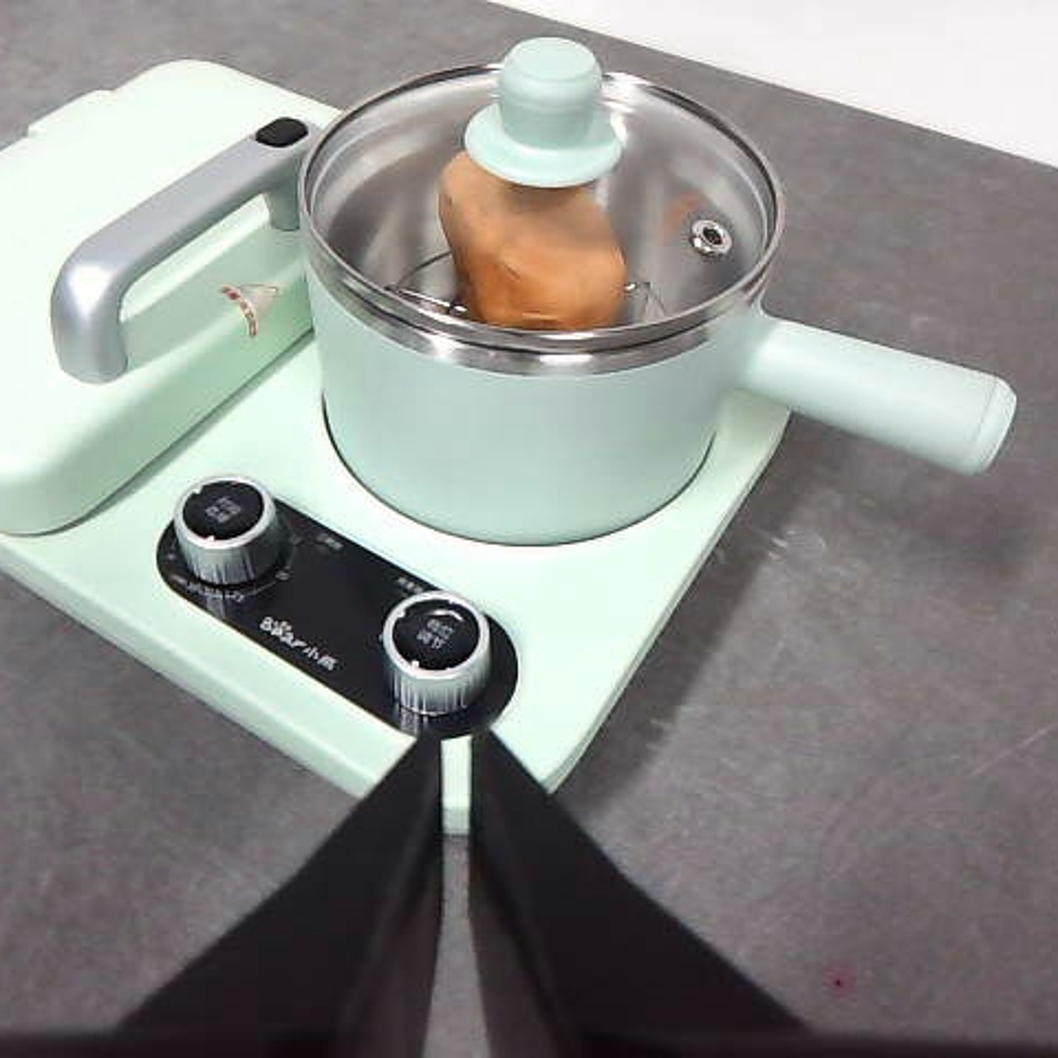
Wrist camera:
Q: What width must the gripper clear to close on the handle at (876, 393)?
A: 1.1 inches.
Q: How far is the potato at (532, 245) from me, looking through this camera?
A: 12.9 inches.
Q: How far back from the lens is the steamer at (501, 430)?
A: 12.1 inches.
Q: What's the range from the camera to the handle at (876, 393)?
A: 12.4 inches.
